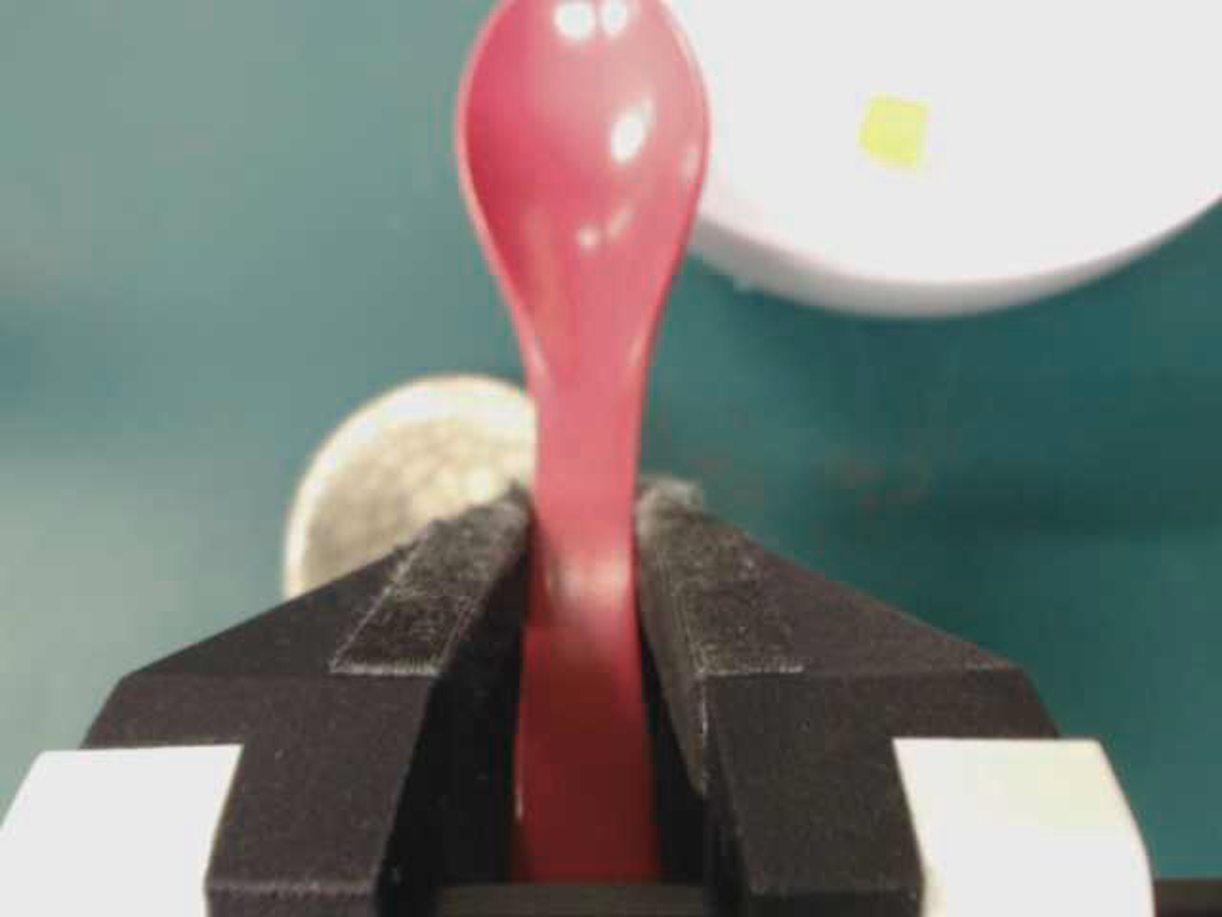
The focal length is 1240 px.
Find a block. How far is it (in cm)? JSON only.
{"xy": [892, 130], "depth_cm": 27.5}
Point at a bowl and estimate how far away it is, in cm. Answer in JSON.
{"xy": [1032, 213], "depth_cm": 27.0}
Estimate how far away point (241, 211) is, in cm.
30.5
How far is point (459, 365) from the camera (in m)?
0.282
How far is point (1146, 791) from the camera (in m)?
0.233
